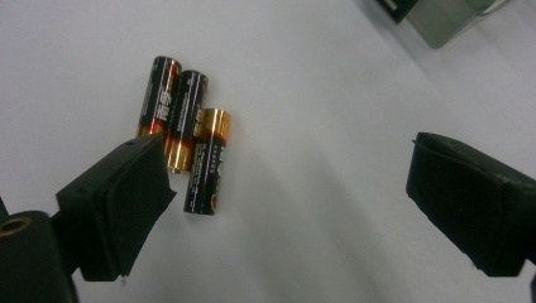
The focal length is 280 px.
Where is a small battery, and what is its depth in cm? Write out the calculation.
Position in the image: (209, 154)
Opposite edges: (198, 214), (216, 109)
Size in the image = sqrt((216 - 198)^2 + (214 - 109)^2) = 107 px
Physical size ≈ 5.0 cm
Depth = focal length * physical size / size in the image = 280 * 5.0 / 107 = 13.1 cm
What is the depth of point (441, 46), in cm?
15.4
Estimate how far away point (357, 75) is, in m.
0.152
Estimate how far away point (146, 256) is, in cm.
12.7
